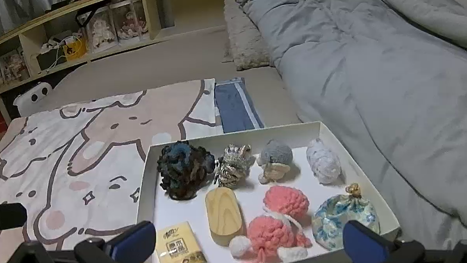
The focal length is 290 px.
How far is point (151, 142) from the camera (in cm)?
58.6
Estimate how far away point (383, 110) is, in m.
0.41
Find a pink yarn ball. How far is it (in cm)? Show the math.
Pixel: (289, 201)
Opposite edges: (265, 193), (308, 208)
Size in the image = √((308 − 265)² + (208 − 193)²) = 46 px
Physical size ≈ 5.9 cm
Distance from the camera = focal length × physical size ÷ size in the image = 290 × 5.9 ÷ 46 = 37.2 cm
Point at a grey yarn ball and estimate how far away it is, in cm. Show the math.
Pixel: (275, 152)
Opposite edges: (261, 152), (292, 151)
Size in the image = √((292 − 261)² + (152 − 151)²) = 31 px
Physical size ≈ 4.8 cm
Distance from the camera = focal length × physical size ÷ size in the image = 290 × 4.8 ÷ 31 = 44.9 cm
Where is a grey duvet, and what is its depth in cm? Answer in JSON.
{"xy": [441, 101], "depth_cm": 33.5}
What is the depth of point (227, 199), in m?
0.40
